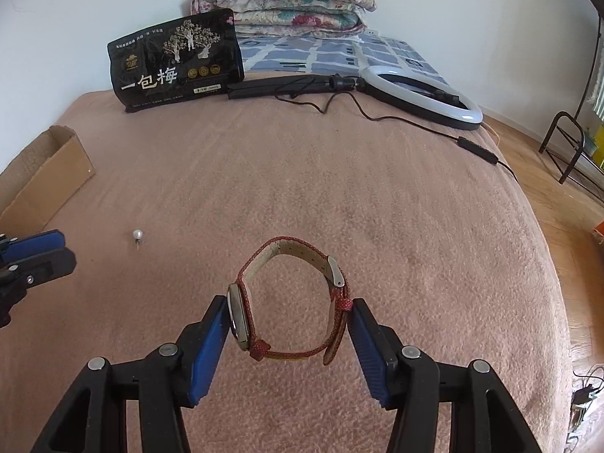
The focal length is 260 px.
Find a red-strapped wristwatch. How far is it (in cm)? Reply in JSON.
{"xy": [238, 296], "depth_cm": 10.8}
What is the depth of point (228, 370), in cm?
13.6
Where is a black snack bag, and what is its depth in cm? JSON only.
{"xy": [188, 58], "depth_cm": 32.4}
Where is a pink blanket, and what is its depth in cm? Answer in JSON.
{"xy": [433, 234], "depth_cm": 19.4}
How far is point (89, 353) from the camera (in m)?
0.133
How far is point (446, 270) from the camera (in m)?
0.173
